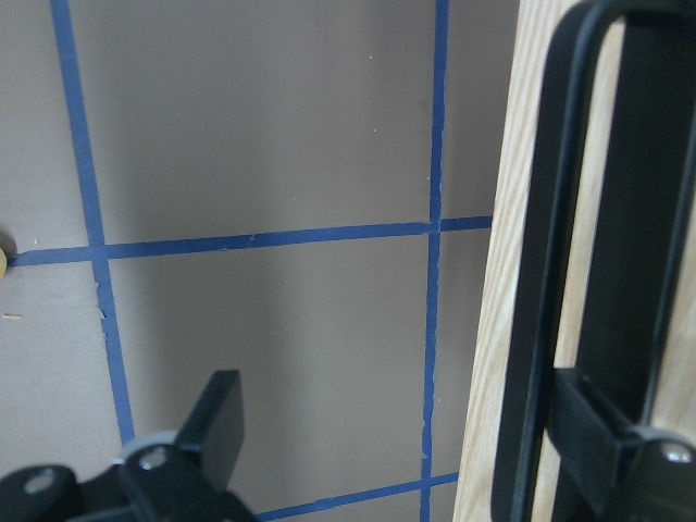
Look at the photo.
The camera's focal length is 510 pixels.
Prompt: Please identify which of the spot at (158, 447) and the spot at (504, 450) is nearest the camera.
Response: Of the spot at (158, 447) and the spot at (504, 450), nearest the camera position is the spot at (158, 447).

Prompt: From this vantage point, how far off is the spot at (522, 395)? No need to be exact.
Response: From where the picture was taken, the spot at (522, 395) is about 135 mm away.

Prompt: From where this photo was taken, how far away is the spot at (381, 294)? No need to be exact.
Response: From the look of it, the spot at (381, 294) is 399 mm from the camera.

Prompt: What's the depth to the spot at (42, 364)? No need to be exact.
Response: The range from the camera to the spot at (42, 364) is 346 mm.

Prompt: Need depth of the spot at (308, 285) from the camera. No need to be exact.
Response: The camera sees the spot at (308, 285) at a depth of 381 mm.

